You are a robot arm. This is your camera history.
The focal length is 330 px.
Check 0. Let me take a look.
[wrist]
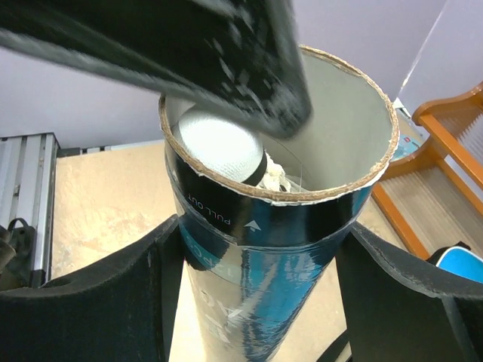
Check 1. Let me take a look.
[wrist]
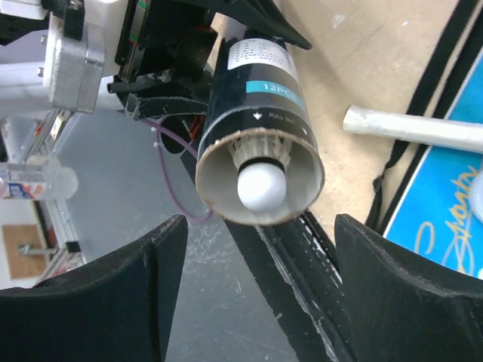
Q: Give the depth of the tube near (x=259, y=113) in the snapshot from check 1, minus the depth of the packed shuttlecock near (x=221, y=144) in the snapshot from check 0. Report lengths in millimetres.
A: 70 millimeters
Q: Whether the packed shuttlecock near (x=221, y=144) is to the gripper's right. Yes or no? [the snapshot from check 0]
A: No
